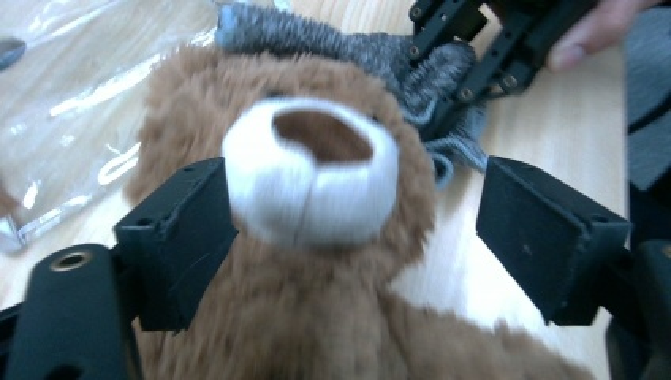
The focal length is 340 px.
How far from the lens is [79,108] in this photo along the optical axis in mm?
276

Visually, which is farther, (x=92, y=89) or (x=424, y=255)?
(x=92, y=89)

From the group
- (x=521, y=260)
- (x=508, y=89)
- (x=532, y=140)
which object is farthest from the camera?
(x=532, y=140)

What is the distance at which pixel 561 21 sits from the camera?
6.29 inches

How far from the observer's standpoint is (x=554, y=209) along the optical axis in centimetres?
8.0

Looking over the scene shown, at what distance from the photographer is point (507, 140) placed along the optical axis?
24.0cm

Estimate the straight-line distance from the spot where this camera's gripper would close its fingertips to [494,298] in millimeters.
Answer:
143

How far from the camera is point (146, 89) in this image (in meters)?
0.282

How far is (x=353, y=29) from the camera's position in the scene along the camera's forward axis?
0.298m

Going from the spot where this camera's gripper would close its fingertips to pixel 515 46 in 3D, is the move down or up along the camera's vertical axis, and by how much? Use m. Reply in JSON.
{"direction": "up", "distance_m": 0.069}

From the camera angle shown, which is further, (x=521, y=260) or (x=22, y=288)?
(x=22, y=288)

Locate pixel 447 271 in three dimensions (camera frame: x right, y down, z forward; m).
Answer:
(0.067, 0.049, 0.207)

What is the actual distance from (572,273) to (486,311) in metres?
0.133

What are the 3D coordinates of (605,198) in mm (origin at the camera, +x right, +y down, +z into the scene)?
(172, 5, 217)

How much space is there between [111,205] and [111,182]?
0.018 metres

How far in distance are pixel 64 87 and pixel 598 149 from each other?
41.6 centimetres

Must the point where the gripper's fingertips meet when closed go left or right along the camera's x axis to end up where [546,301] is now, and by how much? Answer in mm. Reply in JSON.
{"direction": "right", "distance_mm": 48}

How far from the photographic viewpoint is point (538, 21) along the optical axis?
168 mm

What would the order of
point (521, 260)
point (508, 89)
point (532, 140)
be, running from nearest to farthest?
point (521, 260), point (508, 89), point (532, 140)

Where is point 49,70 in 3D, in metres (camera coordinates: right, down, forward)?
(-0.249, -0.105, 0.297)

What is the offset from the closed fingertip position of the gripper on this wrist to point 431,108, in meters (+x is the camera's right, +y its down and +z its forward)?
(0.052, -0.044, 0.097)

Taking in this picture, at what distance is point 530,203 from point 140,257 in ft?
0.303

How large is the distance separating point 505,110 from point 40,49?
402mm

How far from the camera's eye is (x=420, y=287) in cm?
20.3

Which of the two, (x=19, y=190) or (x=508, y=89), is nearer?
(x=508, y=89)

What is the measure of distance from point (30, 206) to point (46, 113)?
0.279 ft

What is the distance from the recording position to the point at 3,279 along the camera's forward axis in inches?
8.55
